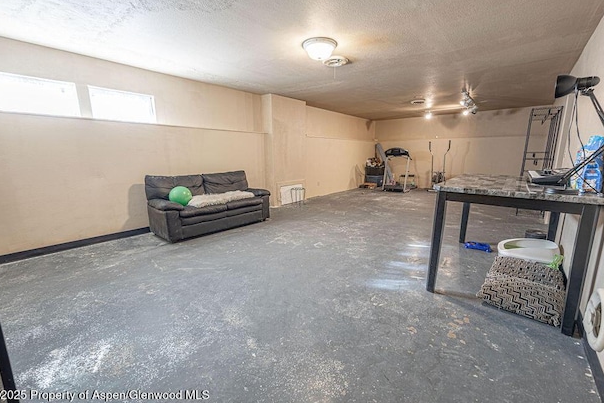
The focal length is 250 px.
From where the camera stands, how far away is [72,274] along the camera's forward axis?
2.61 m

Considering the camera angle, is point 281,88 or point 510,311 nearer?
point 510,311

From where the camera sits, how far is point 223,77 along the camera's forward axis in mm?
4210

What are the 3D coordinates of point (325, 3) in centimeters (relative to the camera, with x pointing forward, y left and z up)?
(209, -20, 163)

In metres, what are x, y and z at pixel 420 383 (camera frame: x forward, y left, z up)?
(1.30, -0.61, -0.94)

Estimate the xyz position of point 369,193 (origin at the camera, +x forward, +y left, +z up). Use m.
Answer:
(7.67, -2.07, 0.24)

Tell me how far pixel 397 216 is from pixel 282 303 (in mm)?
3429

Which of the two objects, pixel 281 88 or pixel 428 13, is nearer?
pixel 428 13

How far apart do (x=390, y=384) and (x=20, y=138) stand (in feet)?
14.0

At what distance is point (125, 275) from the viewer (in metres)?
2.58

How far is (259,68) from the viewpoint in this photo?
372 cm

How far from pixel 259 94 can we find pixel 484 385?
555 cm

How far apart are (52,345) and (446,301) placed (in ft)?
9.03

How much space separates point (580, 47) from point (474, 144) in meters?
5.18

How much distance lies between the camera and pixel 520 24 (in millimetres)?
2352

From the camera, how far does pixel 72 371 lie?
1.44 meters

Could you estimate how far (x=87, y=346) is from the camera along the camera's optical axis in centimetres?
163

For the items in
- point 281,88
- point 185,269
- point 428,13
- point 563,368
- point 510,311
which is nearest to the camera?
point 563,368

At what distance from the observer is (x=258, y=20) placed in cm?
237

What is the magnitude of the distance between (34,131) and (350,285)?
3.89m

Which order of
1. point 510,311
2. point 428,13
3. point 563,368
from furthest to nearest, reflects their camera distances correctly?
1. point 428,13
2. point 510,311
3. point 563,368

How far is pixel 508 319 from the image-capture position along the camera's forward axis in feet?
5.86

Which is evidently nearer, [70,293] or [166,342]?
[166,342]
